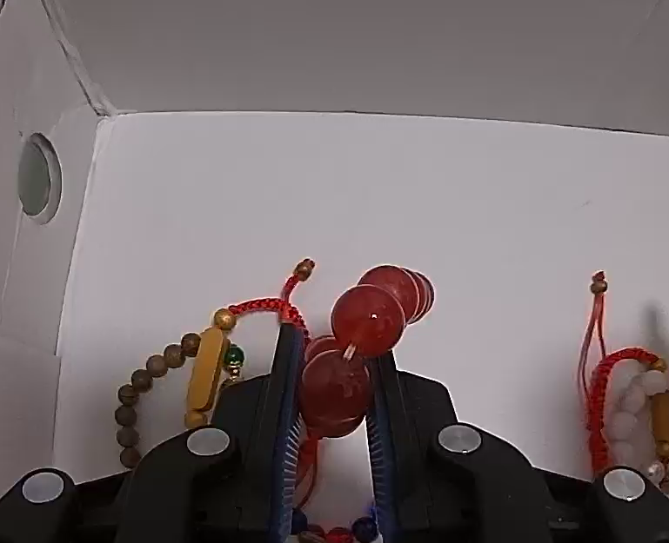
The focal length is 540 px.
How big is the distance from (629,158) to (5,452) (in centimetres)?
30.2

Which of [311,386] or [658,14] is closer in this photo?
[311,386]

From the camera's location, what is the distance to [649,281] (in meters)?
0.220

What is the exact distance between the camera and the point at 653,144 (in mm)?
247

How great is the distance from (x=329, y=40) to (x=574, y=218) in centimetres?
13.5

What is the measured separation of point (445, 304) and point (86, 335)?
0.144 meters

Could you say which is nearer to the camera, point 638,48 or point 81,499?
point 81,499

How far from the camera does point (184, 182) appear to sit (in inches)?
8.71

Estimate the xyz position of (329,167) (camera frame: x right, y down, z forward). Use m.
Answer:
(-0.002, -0.045, 0.228)

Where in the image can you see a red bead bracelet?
[374,318]

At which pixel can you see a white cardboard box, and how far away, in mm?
(387, 181), 228 mm

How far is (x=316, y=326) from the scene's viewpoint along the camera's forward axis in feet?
0.671

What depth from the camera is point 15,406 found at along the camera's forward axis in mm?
156

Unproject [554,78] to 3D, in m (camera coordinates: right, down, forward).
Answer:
(0.098, -0.084, 0.212)

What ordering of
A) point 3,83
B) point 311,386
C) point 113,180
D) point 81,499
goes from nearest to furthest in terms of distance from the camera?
point 81,499 → point 311,386 → point 3,83 → point 113,180

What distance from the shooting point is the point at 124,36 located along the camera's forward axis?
18.3 cm

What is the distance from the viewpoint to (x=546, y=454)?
193mm

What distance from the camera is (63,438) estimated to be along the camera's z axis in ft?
0.604

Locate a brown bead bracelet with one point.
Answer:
(146, 378)
